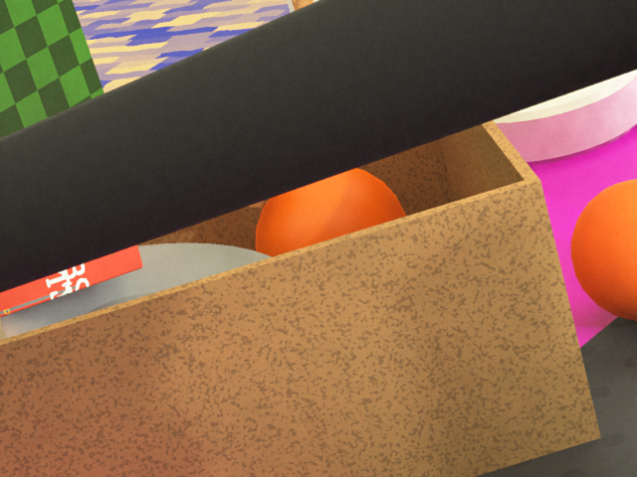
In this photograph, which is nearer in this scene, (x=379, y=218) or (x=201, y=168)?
(x=201, y=168)

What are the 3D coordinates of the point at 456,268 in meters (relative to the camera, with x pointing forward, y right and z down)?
(0.596, 0.055, 0.012)

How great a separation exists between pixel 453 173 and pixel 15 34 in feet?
1.676

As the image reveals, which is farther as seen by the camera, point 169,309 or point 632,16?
point 169,309

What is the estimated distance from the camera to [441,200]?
33.87 inches

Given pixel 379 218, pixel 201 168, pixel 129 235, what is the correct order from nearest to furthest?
pixel 201 168
pixel 129 235
pixel 379 218

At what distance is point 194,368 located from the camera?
0.598 m

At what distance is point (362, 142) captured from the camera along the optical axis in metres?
0.371

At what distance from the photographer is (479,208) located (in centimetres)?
58.8

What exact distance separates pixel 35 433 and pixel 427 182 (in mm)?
328

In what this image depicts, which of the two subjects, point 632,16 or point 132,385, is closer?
point 632,16

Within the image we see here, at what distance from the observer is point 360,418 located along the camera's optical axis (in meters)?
0.615

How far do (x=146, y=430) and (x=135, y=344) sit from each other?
0.039 m

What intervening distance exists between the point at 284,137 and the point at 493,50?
62mm

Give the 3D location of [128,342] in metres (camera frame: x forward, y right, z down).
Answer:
(0.591, -0.074, 0.041)

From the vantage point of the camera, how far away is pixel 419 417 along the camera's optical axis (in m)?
0.618

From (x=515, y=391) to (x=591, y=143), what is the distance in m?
0.332

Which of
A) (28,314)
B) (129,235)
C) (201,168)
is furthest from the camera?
(28,314)

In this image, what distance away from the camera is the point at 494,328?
1.994 feet

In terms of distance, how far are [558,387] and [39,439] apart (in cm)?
21.2

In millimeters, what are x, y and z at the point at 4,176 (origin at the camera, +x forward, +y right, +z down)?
(426, -89, -18)

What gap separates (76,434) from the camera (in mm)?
602

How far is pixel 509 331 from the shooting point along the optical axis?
609mm
